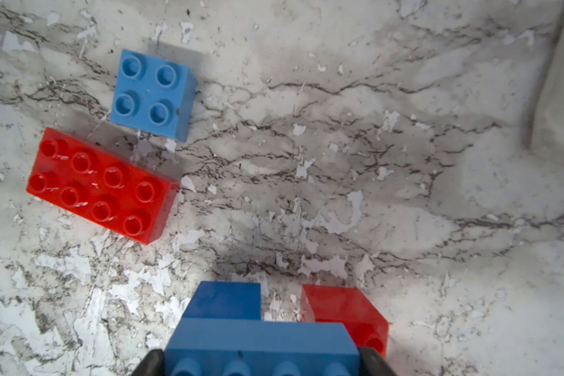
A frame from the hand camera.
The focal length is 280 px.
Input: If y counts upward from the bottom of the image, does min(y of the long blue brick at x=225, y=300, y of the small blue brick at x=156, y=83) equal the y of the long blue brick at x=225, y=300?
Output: yes
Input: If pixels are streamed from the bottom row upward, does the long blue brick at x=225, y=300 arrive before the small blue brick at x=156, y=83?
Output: yes
